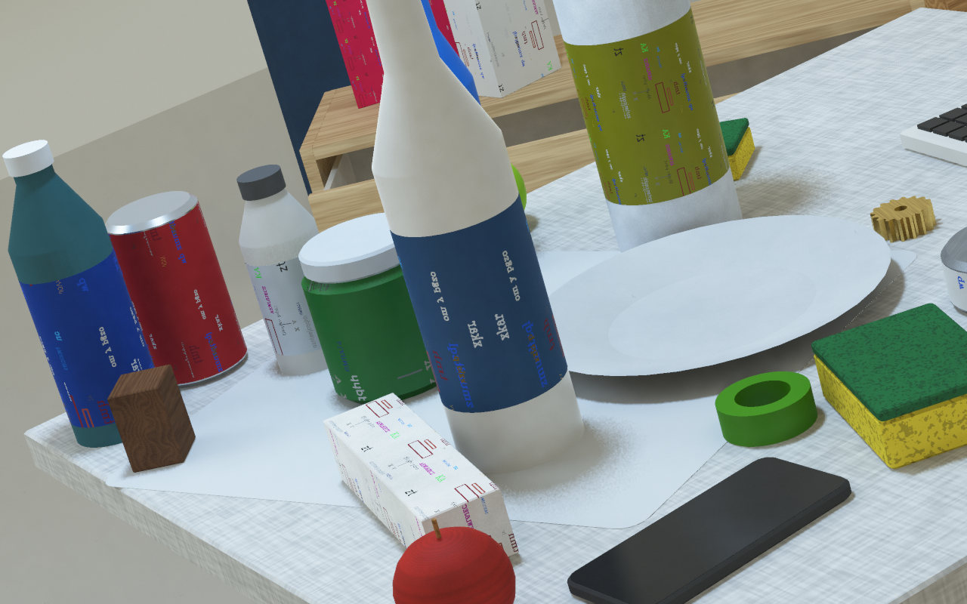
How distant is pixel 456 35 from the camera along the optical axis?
298.5 cm

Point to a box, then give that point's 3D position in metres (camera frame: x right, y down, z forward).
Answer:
(414,474), at (-0.038, 0.094, 1.320)

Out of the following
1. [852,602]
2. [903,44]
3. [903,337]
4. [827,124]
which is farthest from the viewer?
[903,44]

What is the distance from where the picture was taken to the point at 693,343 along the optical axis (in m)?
1.477

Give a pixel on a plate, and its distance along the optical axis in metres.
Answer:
[715,294], 1.541 metres

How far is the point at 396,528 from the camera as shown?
52.59 inches

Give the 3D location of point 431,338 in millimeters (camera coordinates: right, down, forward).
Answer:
(-29, 21, 1372)

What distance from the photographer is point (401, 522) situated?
1316 millimetres

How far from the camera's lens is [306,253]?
5.007 ft

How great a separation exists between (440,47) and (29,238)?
0.306 meters

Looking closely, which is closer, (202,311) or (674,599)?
(674,599)

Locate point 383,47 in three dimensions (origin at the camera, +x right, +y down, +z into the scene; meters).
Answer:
(-0.055, -0.139, 1.323)

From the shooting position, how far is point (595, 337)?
1520mm

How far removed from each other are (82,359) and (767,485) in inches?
20.12

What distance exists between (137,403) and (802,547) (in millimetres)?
487

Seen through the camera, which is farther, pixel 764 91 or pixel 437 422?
pixel 764 91

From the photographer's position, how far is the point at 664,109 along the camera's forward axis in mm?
1597

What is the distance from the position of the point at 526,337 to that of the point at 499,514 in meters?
0.126

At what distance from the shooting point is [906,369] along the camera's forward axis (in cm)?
128.9
